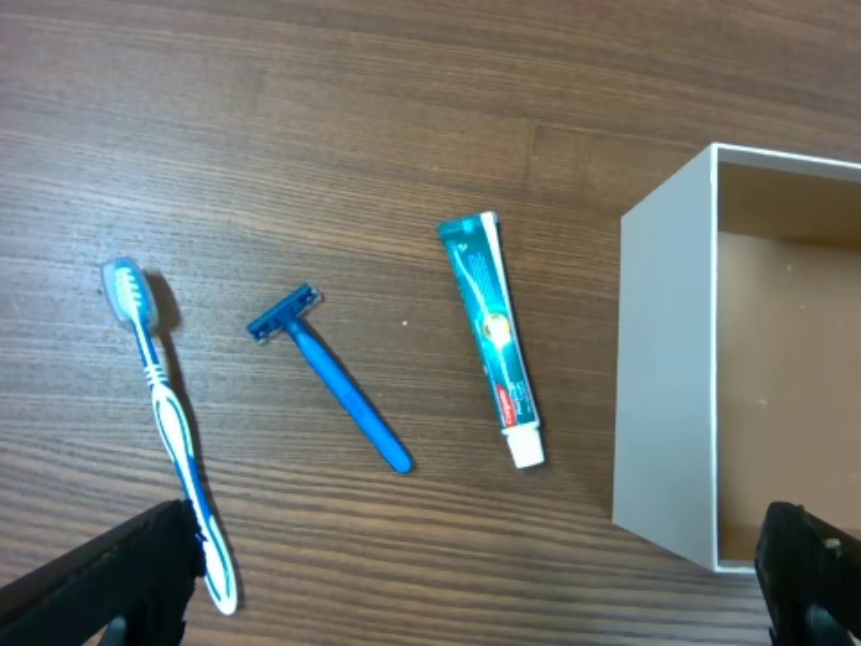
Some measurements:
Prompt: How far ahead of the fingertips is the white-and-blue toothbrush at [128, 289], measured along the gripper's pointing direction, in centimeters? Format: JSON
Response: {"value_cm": 19.3}

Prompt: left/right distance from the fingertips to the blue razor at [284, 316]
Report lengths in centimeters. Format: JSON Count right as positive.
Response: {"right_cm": -10.3}

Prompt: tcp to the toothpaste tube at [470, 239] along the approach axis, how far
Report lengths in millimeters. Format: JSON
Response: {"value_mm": 250}

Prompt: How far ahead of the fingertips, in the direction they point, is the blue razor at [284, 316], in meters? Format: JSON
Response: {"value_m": 0.206}

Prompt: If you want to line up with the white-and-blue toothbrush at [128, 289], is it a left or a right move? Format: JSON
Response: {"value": "left"}

